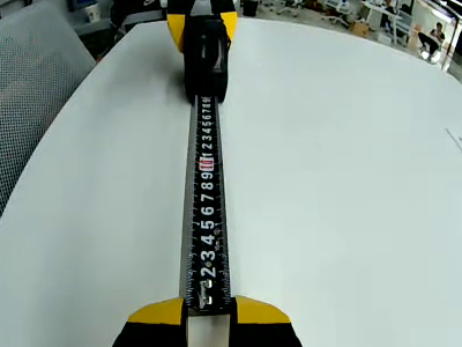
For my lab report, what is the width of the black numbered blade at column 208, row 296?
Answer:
About 0.024 m, judging by the image.
